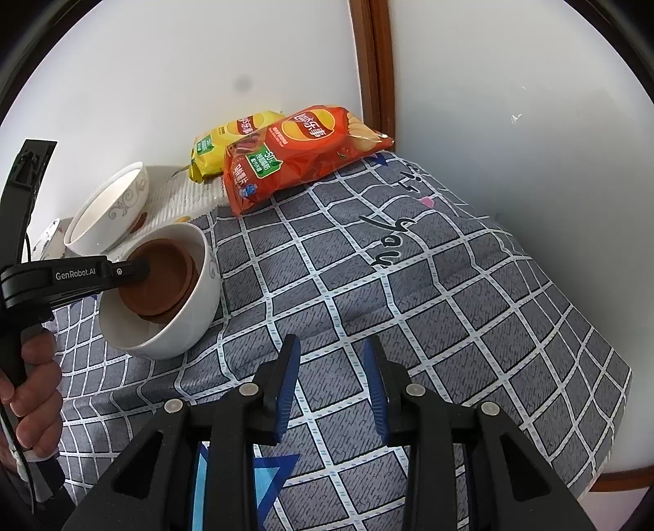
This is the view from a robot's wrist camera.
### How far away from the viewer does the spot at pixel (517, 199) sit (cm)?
Roughly 26.2cm.

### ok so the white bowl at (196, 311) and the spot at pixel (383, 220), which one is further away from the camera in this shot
The spot at pixel (383, 220) is further.

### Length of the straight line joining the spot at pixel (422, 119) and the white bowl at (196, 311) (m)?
My estimate is 0.453m.

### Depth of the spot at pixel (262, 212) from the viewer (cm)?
27.3cm or so.

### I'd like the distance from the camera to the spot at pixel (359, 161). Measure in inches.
Roughly 11.7in.

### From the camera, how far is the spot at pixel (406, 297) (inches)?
Its depth is about 7.3in.

